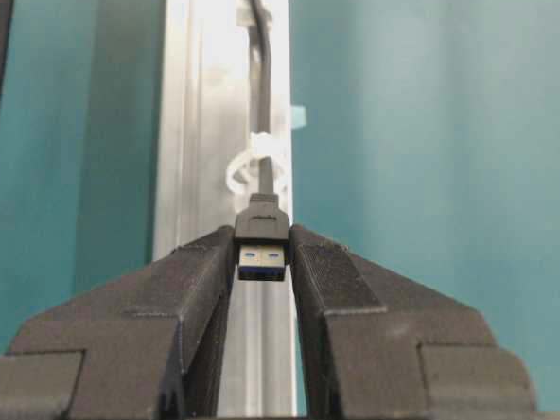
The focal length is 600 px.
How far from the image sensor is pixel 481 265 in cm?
28.1

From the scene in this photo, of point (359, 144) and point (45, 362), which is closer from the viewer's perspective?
point (45, 362)

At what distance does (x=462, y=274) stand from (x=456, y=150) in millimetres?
63

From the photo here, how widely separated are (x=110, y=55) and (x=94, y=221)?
3.68 inches

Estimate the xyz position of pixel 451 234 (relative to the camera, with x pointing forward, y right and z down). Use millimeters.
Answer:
(286, 81, 11)

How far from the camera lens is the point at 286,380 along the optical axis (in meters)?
0.25

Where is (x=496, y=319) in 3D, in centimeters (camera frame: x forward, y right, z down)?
(27.2, 9.8, 4.9)

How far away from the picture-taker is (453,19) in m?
0.33

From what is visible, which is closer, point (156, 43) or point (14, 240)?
point (14, 240)

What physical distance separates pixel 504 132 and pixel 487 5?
3.07 inches

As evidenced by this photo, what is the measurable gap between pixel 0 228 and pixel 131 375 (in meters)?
0.24

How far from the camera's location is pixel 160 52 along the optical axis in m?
0.32

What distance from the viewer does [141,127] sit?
30.6 centimetres

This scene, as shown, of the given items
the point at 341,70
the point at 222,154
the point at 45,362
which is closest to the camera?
the point at 45,362

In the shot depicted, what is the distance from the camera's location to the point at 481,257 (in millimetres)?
282

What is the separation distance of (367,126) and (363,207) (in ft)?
0.14

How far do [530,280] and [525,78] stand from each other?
10.8 cm

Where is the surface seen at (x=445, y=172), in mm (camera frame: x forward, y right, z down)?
(297, 81, -18)

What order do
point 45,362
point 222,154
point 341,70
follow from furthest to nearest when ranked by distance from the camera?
point 341,70, point 222,154, point 45,362

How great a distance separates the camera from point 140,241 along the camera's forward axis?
285mm

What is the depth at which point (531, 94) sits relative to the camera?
12.27 inches

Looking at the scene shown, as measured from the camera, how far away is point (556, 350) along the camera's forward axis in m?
0.27

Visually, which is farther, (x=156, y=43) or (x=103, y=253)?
(x=156, y=43)
